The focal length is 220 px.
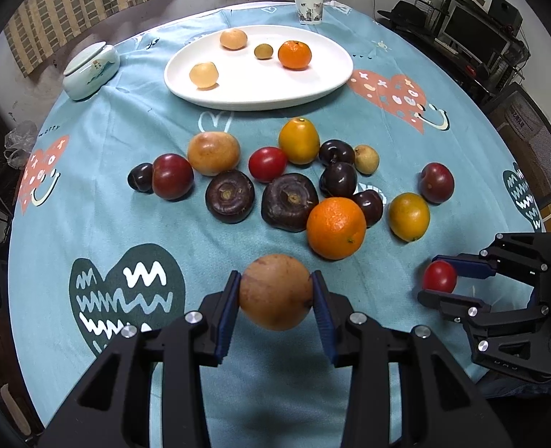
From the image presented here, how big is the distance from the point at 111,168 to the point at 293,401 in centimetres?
28.3

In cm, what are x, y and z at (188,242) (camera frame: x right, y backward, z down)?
(-7.0, -16.8, 1.5)

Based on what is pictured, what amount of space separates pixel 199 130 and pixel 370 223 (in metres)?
0.190

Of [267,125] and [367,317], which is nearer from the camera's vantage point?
[367,317]

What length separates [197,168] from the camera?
170 millimetres

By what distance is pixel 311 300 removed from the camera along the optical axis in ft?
0.354

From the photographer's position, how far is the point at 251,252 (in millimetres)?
167

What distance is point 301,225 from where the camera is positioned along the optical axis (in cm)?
16.4

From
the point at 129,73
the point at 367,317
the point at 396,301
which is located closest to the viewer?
the point at 367,317

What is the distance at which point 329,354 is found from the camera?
7.2 centimetres

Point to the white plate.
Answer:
(253, 95)

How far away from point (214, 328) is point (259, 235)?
10.2 centimetres

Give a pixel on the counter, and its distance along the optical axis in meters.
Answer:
[95,207], 0.175 meters

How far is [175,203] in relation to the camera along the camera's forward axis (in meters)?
0.180

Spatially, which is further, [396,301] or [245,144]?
[245,144]

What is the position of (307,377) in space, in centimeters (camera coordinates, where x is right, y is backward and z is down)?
(2.3, -13.1, 11.1)

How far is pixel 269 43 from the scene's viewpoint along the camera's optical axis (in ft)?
0.917

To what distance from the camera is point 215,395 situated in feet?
0.404

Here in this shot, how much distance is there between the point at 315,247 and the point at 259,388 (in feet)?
0.366

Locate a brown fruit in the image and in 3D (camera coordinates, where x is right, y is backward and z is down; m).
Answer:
(276, 292), at (0.000, -0.100, 0.032)
